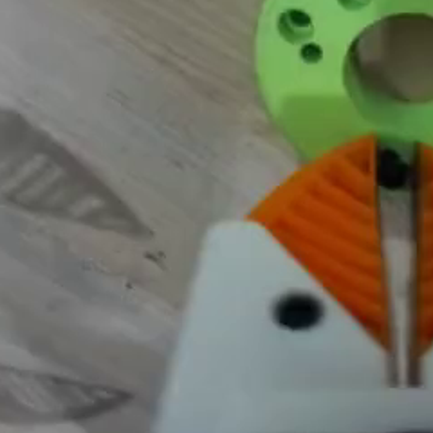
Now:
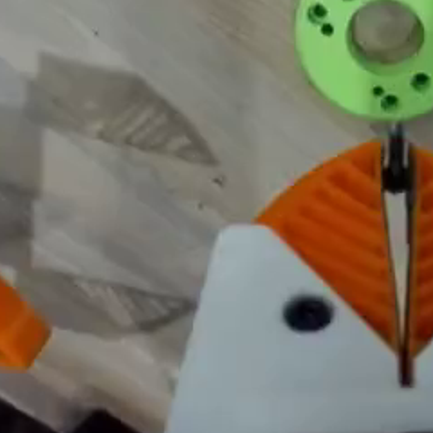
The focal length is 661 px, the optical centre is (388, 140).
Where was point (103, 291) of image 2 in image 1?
[4, 375]
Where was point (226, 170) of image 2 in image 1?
[163, 244]
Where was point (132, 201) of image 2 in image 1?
[29, 275]
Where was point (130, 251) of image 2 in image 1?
[35, 335]
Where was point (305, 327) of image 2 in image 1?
on the gripper
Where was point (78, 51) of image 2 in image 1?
out of view
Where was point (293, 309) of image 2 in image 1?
on the gripper
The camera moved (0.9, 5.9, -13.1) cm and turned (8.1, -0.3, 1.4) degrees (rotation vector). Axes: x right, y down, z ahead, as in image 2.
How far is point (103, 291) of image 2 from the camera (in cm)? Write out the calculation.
Same point in image 1: (4, 375)
Lens distortion: small
Without the rotation = (4, 375) rotated by (-8.1, 0.3, -1.4) degrees = (-9, 496)
Shift in y = 496 − 291 = 205 px
Pixels from centre = 496 − 140 = 356 px
Depth = (focal length × move down − pixels from centre × move ahead) / shift = (661 × 5.9 − 356 × (-13.1)) / 205 = (3899.9 − (-4663.6)) / 205 = 8563.5 / 205 = 41.8 cm
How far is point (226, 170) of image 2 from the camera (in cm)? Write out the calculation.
Same point in image 1: (163, 244)
Lens distortion: small
Without the rotation = (163, 244) rotated by (-8.1, 0.3, -1.4) degrees = (163, 348)
Shift in y = 348 − 170 = 178 px
Pixels from centre = 348 − 140 = 208 px
Depth = (focal length × move down − pixels from centre × move ahead) / shift = (661 × 5.9 − 208 × (-13.1)) / 178 = (3899.9 − (-2724.8)) / 178 = 6624.7 / 178 = 37.2 cm
